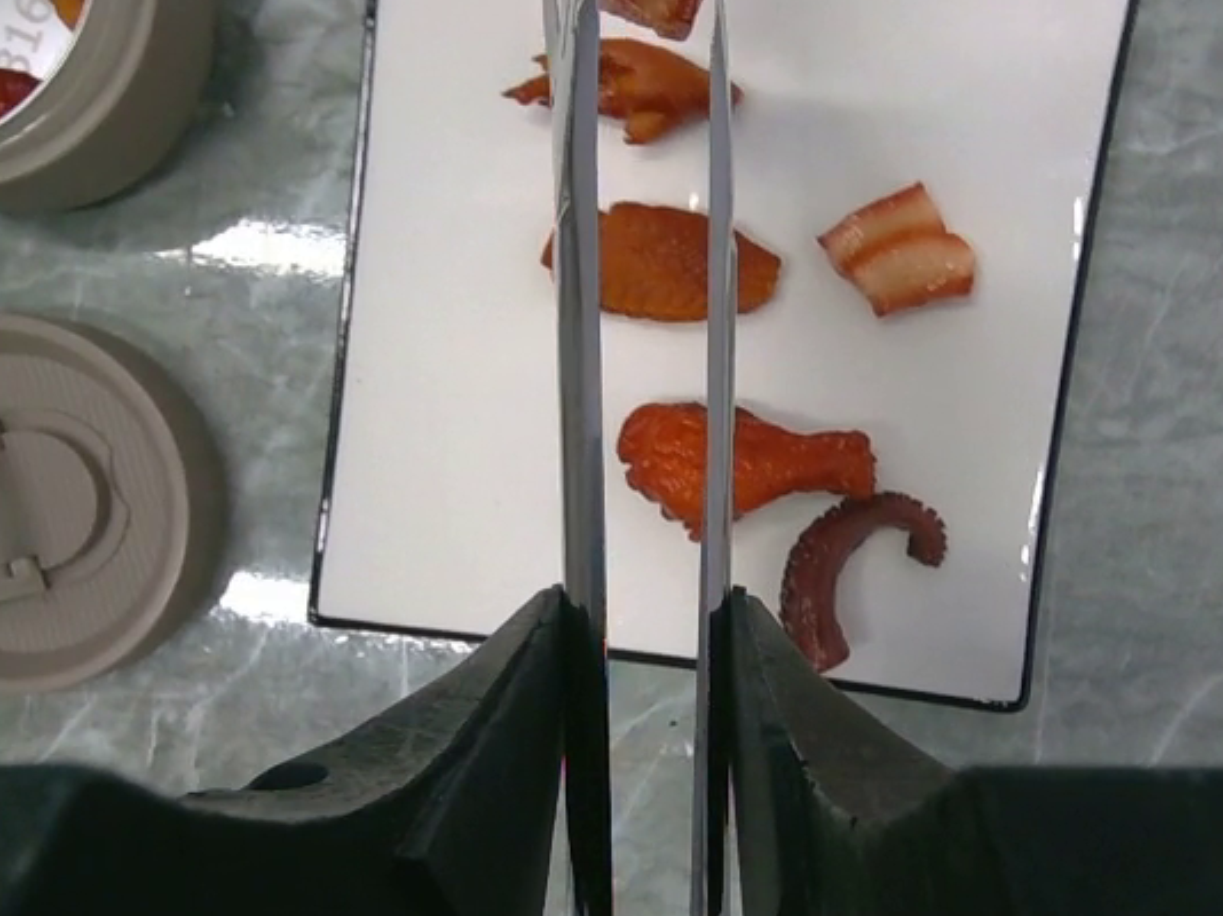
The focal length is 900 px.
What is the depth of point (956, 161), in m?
0.262
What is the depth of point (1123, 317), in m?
0.279
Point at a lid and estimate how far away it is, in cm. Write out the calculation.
Pixel: (74, 463)
Opposite edges: (76, 326), (76, 681)
Span in pixels = 681 − 326 = 355 px
Physical span ≈ 10.7 cm
Distance from the camera = focal length × physical span / span in pixels = 900 × 10.7 / 355 = 27.1 cm
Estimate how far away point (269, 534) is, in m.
0.284
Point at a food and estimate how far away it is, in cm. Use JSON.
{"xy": [665, 438], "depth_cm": 25.0}
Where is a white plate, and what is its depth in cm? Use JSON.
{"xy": [965, 79], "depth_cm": 25.9}
